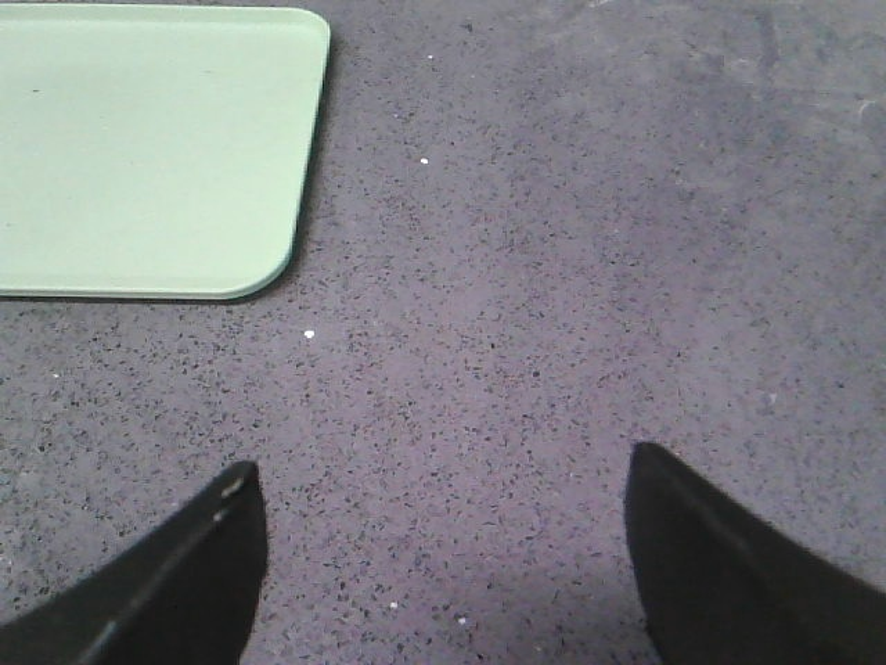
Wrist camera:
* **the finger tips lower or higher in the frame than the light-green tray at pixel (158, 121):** lower
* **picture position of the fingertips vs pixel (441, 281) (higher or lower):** lower
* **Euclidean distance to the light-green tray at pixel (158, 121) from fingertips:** 41.0 centimeters
